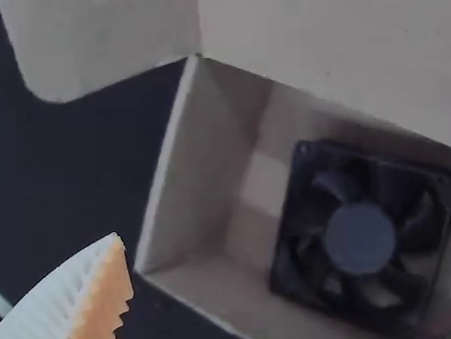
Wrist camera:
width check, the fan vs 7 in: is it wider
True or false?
false
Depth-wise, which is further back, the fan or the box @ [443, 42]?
the fan
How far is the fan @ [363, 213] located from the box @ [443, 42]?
5.0 in
